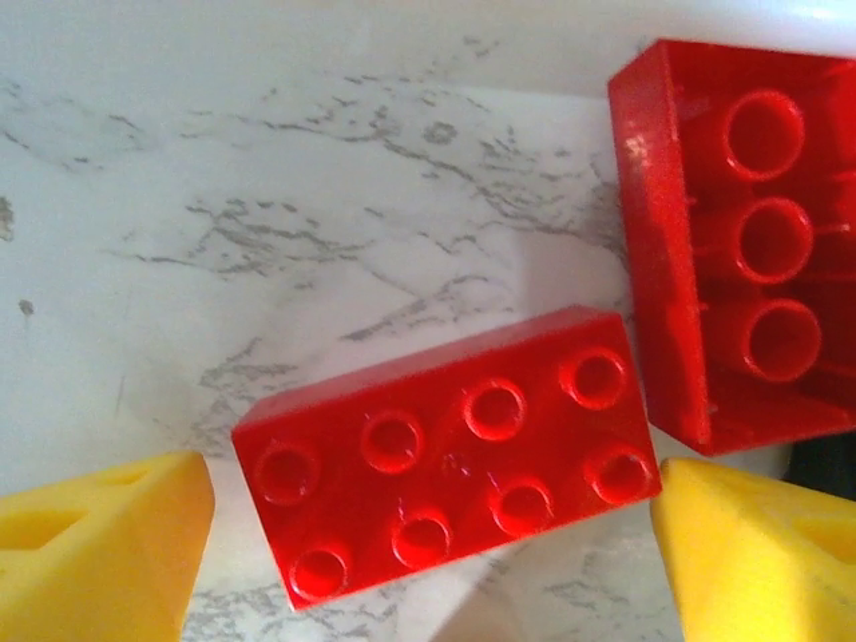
Compared with the fingertips, the marble located at (x=268, y=202) sits off to the side by 3 cm left.
To face the marble located at (x=268, y=202) head-on, the arm should shift in its camera frame up.
To be aimed dead at the red brick located at (x=450, y=475), I should move in my camera view up.
